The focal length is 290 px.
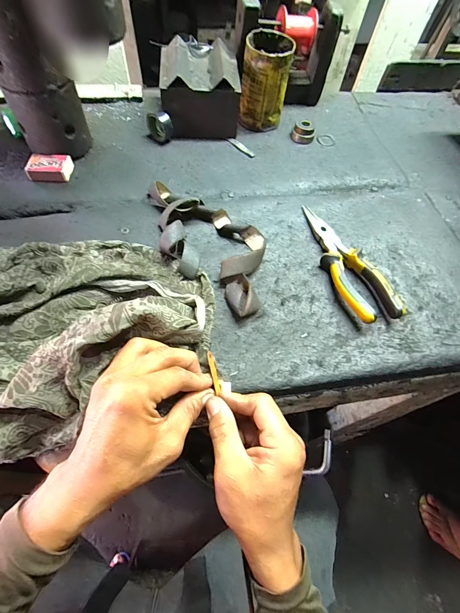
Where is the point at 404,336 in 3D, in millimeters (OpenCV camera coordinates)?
(199, 34, 335)

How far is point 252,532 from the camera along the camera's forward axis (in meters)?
0.223

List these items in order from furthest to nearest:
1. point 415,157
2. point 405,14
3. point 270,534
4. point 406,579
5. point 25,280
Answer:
point 406,579, point 405,14, point 415,157, point 25,280, point 270,534

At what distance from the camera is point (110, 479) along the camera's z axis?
0.215 m

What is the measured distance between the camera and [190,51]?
46.6 centimetres

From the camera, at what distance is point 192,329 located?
291 mm

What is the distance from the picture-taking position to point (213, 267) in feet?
1.227

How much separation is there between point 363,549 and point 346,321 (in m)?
0.985

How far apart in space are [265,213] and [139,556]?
40.23 inches

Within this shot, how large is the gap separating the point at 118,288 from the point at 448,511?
1429 mm

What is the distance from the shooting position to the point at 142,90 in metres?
0.527

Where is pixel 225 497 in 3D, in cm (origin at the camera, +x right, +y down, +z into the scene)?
(-0.4, 15.0, 23.0)

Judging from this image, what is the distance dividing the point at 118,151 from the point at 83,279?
264mm

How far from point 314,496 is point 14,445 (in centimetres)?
51.4

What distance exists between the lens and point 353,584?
88.0 cm

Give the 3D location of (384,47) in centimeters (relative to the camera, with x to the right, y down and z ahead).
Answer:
(34.9, -58.3, 66.2)

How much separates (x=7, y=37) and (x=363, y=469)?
4.313 ft

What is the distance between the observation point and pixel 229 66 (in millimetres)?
451

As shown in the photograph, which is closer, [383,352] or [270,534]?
[270,534]

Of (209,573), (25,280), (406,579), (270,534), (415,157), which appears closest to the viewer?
(270,534)

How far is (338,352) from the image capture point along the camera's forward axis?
0.324 m
